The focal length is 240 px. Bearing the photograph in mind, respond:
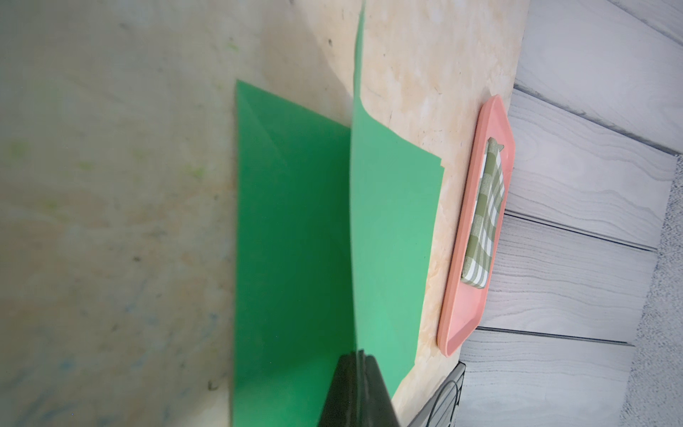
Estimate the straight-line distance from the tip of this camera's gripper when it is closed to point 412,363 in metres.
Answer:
0.183

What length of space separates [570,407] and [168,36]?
617mm

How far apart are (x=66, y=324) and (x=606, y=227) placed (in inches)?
22.55

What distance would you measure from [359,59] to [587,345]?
531mm

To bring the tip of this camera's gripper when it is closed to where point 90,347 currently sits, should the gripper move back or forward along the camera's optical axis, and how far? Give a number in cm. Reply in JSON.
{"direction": "back", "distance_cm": 3.7}

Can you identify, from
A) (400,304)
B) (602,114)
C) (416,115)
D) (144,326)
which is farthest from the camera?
(602,114)

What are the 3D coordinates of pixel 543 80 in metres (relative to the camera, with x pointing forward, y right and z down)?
(0.421, 0.345, -0.236)

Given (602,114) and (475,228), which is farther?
(602,114)

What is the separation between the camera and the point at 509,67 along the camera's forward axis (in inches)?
14.75

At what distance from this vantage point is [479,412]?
0.442 metres

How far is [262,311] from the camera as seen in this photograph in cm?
9.5

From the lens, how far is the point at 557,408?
1.294 feet

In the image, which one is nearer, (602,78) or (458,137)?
(458,137)

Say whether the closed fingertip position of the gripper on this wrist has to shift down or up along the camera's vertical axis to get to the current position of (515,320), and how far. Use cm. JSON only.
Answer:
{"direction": "down", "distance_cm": 11.3}

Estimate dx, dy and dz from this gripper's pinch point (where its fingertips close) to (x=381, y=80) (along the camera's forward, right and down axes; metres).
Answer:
(0.036, 0.019, -0.123)

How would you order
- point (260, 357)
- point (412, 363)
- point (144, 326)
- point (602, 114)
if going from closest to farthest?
point (144, 326), point (260, 357), point (412, 363), point (602, 114)

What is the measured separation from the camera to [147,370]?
0.069 m

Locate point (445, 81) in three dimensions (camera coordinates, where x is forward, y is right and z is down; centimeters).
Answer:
(19.8, 8.1, -11.0)

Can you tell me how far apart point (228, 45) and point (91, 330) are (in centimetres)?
8.0

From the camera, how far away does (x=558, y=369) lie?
396 millimetres

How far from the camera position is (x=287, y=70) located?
86 millimetres

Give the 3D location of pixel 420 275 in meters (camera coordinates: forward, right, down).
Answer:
(0.216, 0.066, 0.044)

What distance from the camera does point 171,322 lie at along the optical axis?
0.071 meters

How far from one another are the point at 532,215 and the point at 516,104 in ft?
0.637

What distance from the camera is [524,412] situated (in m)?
0.413

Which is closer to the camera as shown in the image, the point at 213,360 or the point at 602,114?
the point at 213,360

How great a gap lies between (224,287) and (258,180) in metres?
0.036
